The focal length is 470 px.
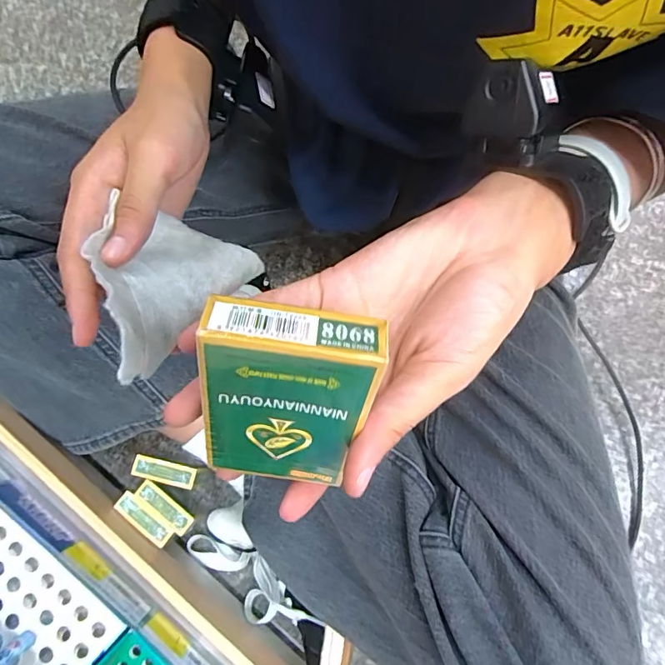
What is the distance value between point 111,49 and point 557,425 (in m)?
0.703

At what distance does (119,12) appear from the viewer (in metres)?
0.634

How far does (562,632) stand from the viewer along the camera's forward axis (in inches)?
10.66

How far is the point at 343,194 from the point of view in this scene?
14.58 inches

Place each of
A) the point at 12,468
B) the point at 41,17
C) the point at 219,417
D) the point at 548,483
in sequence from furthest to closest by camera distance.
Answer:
the point at 41,17 → the point at 12,468 → the point at 548,483 → the point at 219,417

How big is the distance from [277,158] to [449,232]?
296 millimetres

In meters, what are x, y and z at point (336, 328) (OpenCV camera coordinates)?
(0.001, -0.001, 0.150)

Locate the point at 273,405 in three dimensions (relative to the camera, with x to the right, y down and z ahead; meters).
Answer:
(-0.021, 0.026, 0.166)

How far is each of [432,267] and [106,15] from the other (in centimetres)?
69.0

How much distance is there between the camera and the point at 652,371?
0.532 m

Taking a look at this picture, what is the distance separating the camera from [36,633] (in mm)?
337

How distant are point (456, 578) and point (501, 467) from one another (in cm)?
8.0

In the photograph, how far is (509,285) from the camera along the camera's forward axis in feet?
0.601

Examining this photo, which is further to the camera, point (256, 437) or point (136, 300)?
point (136, 300)

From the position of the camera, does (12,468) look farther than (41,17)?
No

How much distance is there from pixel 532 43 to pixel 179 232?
0.644ft

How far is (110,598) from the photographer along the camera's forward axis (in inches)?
13.70

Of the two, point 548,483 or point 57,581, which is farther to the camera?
point 57,581

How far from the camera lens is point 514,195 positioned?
0.684 ft

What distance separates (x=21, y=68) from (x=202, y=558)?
0.662 m

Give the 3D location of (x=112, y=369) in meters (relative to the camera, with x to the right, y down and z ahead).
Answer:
(-0.187, 0.031, 0.396)

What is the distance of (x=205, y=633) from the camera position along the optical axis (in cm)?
38.1

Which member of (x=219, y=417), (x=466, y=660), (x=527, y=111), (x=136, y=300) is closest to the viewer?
(x=219, y=417)
